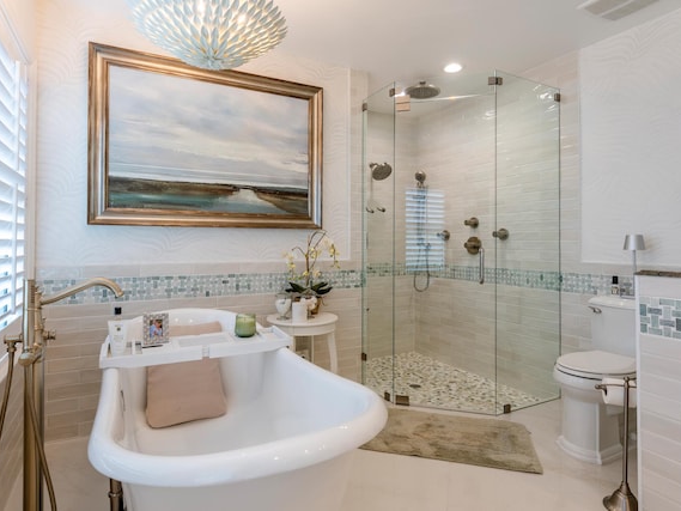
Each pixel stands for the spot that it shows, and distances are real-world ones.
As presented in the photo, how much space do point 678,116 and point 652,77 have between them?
0.32 metres

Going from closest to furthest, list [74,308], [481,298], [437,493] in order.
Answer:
[437,493] → [74,308] → [481,298]

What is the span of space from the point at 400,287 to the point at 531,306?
1050 mm

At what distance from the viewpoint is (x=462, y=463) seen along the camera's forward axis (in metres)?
2.12

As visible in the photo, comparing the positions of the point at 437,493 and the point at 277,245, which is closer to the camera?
the point at 437,493

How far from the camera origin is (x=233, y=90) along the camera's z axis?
2671mm

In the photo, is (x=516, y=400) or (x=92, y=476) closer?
(x=92, y=476)

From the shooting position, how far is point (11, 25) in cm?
170

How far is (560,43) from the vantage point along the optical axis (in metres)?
2.80

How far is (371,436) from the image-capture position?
1108mm

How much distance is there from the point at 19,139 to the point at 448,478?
106 inches

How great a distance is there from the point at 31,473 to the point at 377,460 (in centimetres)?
157

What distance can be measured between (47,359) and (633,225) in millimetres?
3755

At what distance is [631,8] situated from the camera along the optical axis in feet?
7.66

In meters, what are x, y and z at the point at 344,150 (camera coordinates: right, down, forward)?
(0.03, -0.85, 3.13)

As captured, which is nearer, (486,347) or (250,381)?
(250,381)

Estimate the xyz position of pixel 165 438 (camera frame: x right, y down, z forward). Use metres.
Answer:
(-0.83, 0.87, 1.82)

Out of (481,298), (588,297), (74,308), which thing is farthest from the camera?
(481,298)

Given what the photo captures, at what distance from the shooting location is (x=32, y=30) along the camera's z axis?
6.93ft

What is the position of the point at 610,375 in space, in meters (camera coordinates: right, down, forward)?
(1.43, 0.63, 2.07)

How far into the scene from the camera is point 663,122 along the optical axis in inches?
96.3

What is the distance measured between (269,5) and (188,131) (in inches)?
48.7

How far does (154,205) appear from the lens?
2435mm
